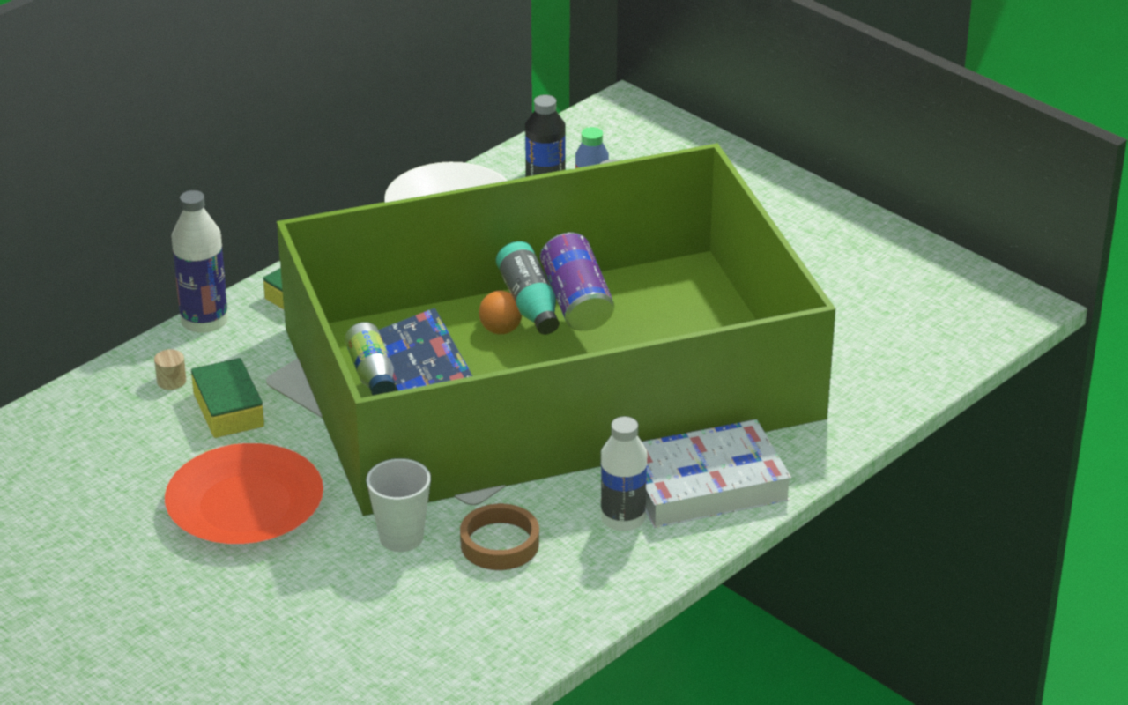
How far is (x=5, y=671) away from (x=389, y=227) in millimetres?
800

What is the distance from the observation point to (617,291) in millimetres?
3455

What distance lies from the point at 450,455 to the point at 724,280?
0.576m

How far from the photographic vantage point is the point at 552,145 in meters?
3.619

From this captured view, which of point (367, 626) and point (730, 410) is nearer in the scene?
point (367, 626)

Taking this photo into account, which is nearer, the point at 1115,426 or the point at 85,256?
the point at 85,256

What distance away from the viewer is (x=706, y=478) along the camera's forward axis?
3.085 metres

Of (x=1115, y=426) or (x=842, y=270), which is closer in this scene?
(x=842, y=270)

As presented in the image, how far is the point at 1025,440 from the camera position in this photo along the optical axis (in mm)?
3620

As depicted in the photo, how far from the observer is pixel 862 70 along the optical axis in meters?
3.535

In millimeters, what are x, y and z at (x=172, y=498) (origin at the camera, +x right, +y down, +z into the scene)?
(-467, 174, 3084)

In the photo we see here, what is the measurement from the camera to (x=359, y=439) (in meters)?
3.015

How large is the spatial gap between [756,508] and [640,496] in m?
0.152

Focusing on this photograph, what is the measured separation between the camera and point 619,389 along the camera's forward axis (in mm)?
3099

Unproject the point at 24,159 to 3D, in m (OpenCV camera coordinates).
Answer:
(-0.709, -0.254, 3.396)

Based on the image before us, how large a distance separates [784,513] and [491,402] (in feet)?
1.235

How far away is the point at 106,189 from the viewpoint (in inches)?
138.83
